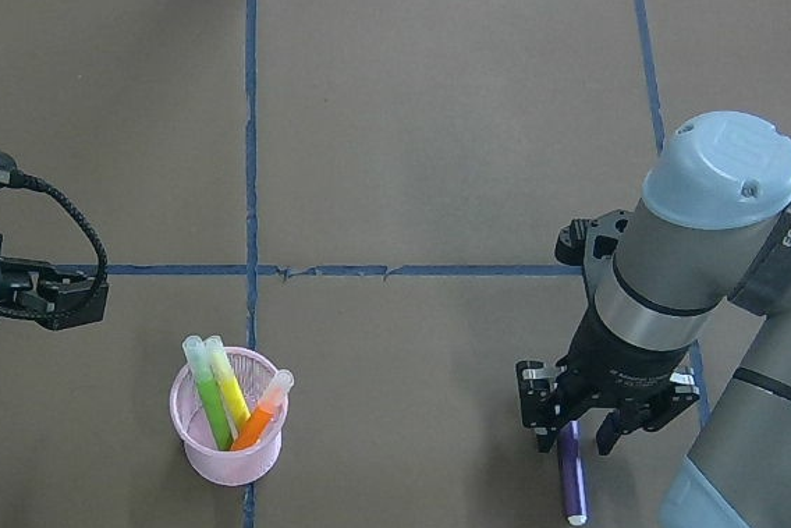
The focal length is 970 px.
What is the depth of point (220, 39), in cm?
98.6
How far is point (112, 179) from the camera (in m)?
0.933
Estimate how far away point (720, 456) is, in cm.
56.9
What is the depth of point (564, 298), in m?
0.892
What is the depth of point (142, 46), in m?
0.984
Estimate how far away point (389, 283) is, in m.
0.893
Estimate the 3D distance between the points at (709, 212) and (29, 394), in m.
0.560
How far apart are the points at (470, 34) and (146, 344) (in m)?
0.463
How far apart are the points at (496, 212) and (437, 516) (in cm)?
30.4
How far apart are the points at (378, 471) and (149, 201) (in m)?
0.338
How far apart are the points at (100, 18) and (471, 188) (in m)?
0.416
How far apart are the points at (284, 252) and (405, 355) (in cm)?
14.9
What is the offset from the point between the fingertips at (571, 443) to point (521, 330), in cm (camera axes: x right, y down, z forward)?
-3.0, -9.9, 4.9
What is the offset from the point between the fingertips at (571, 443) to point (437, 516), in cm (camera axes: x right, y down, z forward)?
-11.7, 6.0, -1.5
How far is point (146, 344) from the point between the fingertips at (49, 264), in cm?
15.3
